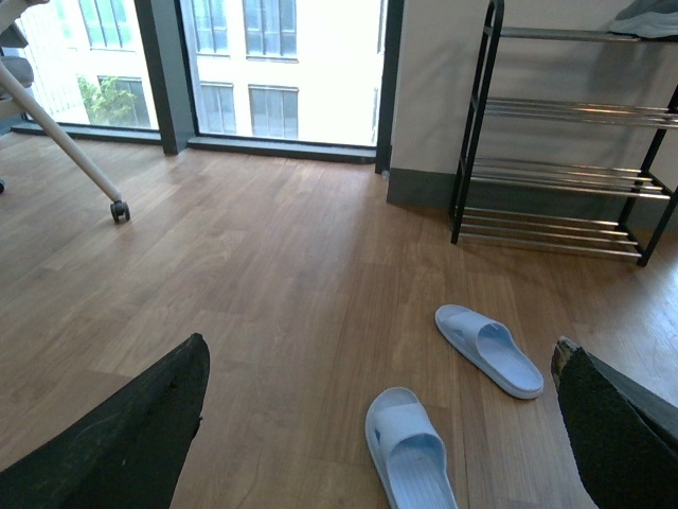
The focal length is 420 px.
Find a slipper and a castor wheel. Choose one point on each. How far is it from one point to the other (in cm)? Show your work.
Slipper: at (406, 445), depth: about 60.5 cm
Castor wheel: at (119, 207), depth: about 122.3 cm
Offset in the image plane: about 84.7 cm
Depth offset = 122.3 - 60.5 = 61.8 cm
Distance = sqrt(offset in the image plane^2 + depth offset^2) = sqrt(84.7^2 + 61.8^2) = 104.8 cm
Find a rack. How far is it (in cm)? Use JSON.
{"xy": [570, 233], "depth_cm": 119.0}
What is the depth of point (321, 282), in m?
0.985
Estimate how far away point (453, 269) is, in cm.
103.9
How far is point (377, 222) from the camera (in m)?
1.250
